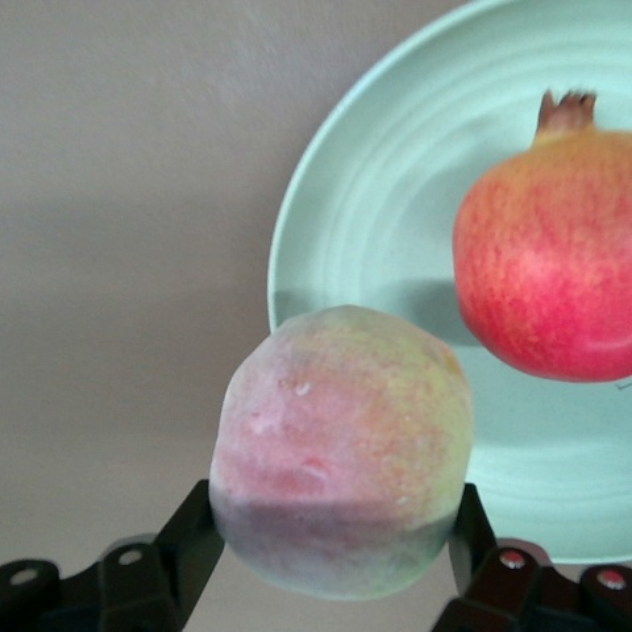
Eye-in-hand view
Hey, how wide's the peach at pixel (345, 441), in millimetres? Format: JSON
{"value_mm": 65}
